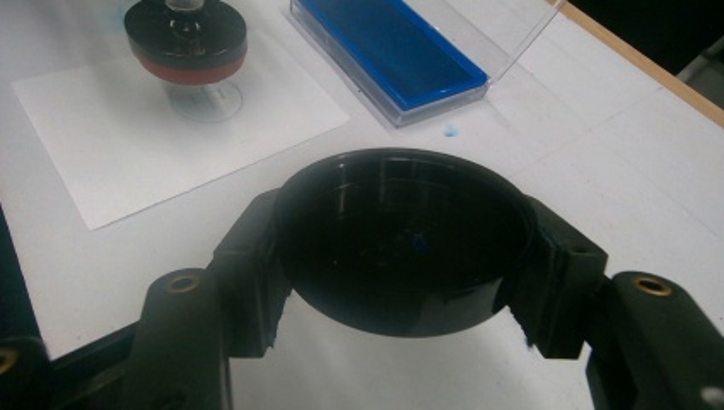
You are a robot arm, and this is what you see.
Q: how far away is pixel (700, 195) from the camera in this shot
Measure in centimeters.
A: About 26.9 cm from the camera.
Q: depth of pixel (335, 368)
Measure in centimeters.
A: It's roughly 14.6 cm from the lens.
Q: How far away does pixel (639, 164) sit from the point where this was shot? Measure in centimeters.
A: It's 27.3 cm away.
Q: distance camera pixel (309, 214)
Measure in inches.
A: I'd say 4.4 in.
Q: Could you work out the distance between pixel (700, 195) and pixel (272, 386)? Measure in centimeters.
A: Somewhere around 32.0 cm.
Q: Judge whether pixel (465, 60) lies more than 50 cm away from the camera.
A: no
